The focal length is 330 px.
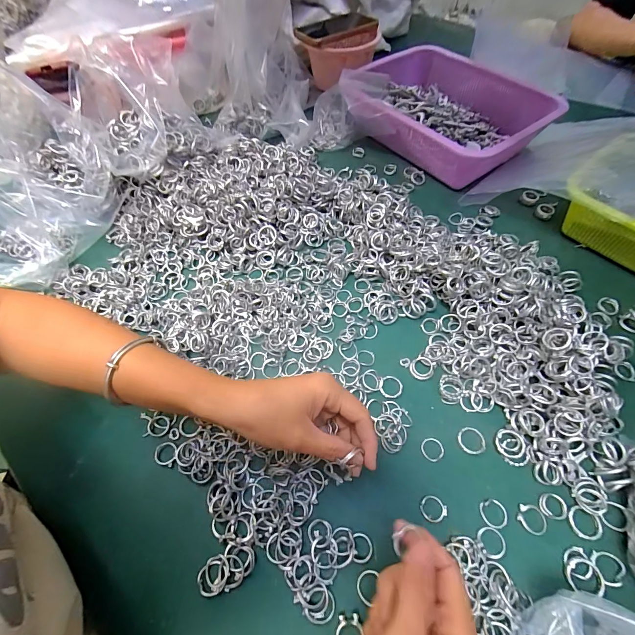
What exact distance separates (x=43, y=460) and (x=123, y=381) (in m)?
0.157

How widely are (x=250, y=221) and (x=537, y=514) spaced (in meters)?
0.437

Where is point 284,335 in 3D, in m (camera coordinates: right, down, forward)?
(-0.036, 0.020, 0.365)

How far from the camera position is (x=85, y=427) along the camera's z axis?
1.080 feet

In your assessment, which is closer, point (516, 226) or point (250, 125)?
point (516, 226)

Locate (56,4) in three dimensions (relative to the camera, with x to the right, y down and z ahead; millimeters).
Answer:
(-560, -672, 700)

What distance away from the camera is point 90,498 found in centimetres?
29.2

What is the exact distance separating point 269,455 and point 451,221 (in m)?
0.389

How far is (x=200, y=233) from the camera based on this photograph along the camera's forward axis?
1.443 feet

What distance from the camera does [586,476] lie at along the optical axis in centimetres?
28.4

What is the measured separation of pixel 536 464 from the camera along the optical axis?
0.290m

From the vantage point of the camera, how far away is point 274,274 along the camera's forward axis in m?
0.425

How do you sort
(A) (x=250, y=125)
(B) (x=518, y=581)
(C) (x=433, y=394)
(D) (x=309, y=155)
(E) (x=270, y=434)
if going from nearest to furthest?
(E) (x=270, y=434), (B) (x=518, y=581), (C) (x=433, y=394), (D) (x=309, y=155), (A) (x=250, y=125)

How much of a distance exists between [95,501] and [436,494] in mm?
302

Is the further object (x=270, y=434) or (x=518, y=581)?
(x=518, y=581)

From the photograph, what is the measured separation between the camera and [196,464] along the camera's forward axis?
0.296 meters

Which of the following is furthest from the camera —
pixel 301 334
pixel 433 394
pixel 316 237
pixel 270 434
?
pixel 316 237

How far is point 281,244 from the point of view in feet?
1.444

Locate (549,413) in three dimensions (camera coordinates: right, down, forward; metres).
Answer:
(0.216, 0.089, 0.304)

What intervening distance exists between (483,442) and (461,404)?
3.8cm

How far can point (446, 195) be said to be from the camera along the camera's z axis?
491mm

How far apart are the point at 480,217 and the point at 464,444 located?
1.033 ft

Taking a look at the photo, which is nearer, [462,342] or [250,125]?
[462,342]
